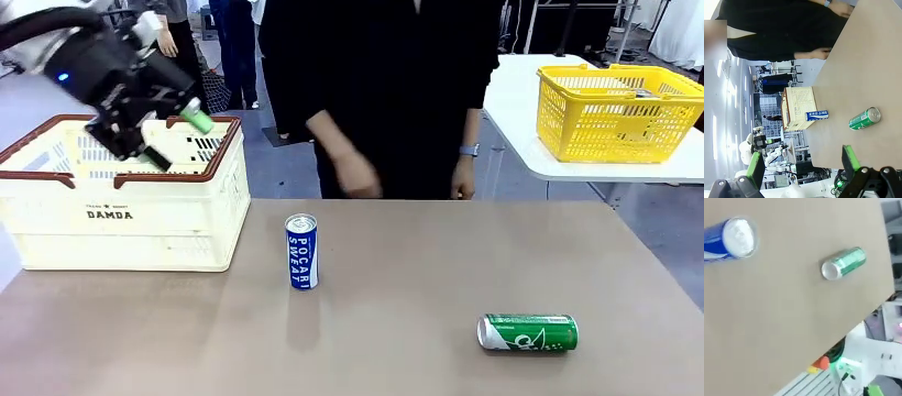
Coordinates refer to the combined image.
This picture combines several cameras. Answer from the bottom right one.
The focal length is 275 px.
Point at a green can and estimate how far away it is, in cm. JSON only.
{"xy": [843, 263], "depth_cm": 60.5}
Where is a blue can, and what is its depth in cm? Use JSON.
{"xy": [717, 242], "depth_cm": 32.0}
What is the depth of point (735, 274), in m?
0.475
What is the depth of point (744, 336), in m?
0.498
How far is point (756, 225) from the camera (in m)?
0.496
